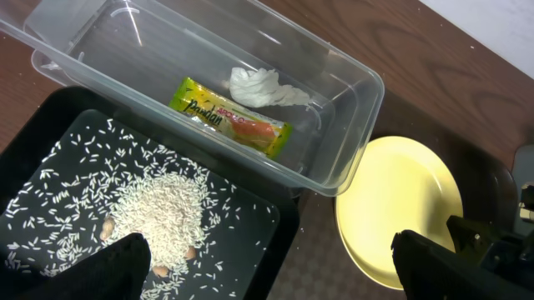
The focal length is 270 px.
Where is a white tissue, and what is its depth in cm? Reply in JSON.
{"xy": [256, 91], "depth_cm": 30.3}
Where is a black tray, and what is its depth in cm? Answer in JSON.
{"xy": [75, 111], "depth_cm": 28.1}
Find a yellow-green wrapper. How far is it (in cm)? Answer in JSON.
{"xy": [260, 132], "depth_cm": 31.0}
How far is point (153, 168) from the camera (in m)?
0.29
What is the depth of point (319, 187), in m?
0.23
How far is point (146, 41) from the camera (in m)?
0.32
